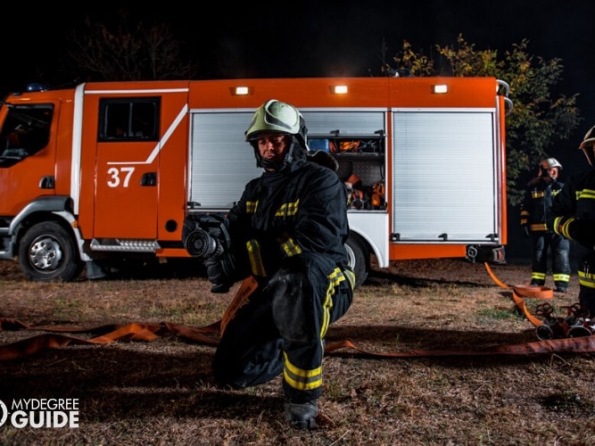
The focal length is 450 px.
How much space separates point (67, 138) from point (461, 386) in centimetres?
609

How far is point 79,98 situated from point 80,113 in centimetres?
22

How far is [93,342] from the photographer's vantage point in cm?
324

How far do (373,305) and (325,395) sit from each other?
8.99 ft

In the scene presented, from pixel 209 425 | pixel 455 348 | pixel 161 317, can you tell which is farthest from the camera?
pixel 161 317

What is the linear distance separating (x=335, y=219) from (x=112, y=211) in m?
4.95

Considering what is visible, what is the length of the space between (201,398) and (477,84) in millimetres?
5392

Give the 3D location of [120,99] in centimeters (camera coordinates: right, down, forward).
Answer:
(-247, -173, 638)

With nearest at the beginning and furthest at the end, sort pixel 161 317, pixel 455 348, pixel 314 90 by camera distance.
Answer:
1. pixel 455 348
2. pixel 161 317
3. pixel 314 90

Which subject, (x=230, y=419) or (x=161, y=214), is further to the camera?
(x=161, y=214)

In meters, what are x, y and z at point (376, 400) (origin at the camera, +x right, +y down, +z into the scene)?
(0.40, 0.91, 2.33)

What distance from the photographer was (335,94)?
6.10m

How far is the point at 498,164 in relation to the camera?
594 centimetres

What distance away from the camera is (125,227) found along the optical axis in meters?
6.33

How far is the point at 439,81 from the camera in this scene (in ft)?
19.7

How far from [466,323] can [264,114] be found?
9.42 feet

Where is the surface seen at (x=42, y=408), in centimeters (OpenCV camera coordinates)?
(-125, 91, 223)

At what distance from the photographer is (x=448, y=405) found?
2292 millimetres

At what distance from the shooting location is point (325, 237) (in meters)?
2.17

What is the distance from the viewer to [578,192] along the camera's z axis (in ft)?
11.8

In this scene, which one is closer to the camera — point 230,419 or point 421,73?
point 230,419

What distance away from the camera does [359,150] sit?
6.12 m
